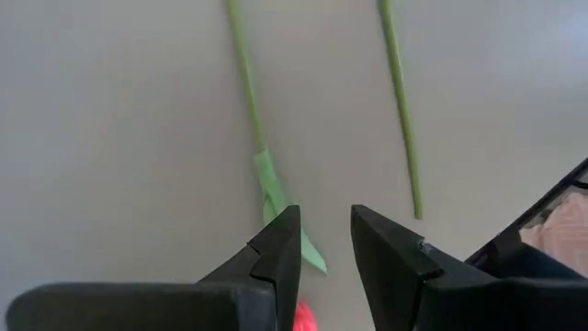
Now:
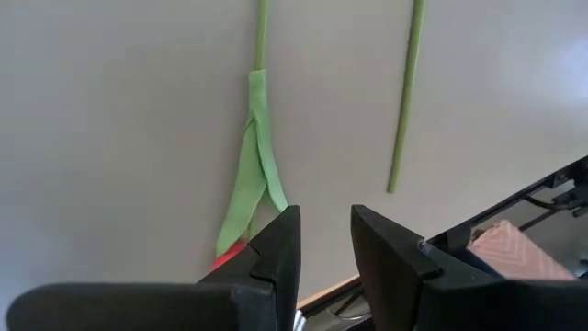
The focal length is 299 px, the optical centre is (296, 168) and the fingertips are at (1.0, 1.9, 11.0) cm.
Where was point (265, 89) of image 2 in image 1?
[272, 164]
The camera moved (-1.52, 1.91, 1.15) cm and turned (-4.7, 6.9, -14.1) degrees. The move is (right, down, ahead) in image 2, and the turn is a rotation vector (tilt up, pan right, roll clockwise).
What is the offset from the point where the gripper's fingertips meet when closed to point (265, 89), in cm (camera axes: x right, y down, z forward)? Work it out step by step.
Match in image 1: (272, 164)
Lens distortion: small
Corrected for the turn = (272, 164) rotated by (4.7, -6.9, 14.1) degrees = (240, 129)
Disparity in y = 129 - 89 = 40 px
Pixels from centre = 129 - 168 = -39 px
Depth = (focal length * move down - pixels from centre * move ahead) / disparity = (299 * 1.91 - (-39) * 1.15) / 40 = (571.09 - (-44.85)) / 40 = 615.94 / 40 = 15.4 cm
Right of the camera = (x - centre x) * depth / focal length = (265 - 296) * 15.4 / 299 = -1.6 cm
Down from the camera = (y - centre y) * depth / focal length = (89 - 168) * 15.4 / 299 = -4.1 cm
Offset = (right, down, depth) - fingertips = (-1.6, -4.1, 15.4) - (1.0, 1.9, 11.0) = (-2.6, -6.0, 4.4) cm
Between the fingers? no
